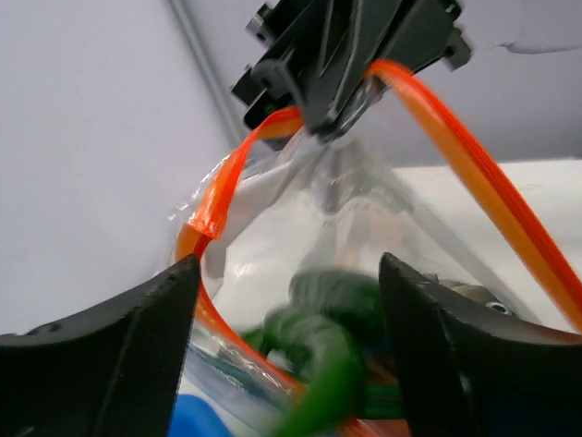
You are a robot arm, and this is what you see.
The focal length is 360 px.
**Question:** From where this photo was taken, how far away is the spot at pixel (66, 240)?
A: 93.2 centimeters B: 51.4 centimeters
**Answer:** B

**Question:** Not the pixel distance, the real one: how far is the spot at pixel (74, 290) from the spot at pixel (184, 268)?
A: 353.0 centimeters B: 48.5 centimeters C: 94.0 centimeters D: 182.2 centimeters
**Answer:** B

**Question:** closer one? the spot at pixel (129, 298) / the spot at pixel (33, 205)
A: the spot at pixel (33, 205) B: the spot at pixel (129, 298)
**Answer:** B

**Question:** Depth check: is the spot at pixel (198, 66) in front of the spot at pixel (74, 290) from the camera's point of view?
A: No B: Yes
**Answer:** A

**Question:** Compute the depth of the spot at pixel (184, 268) in camera coordinates.
A: 13.2 centimeters B: 25.5 centimeters C: 6.8 centimeters
**Answer:** A

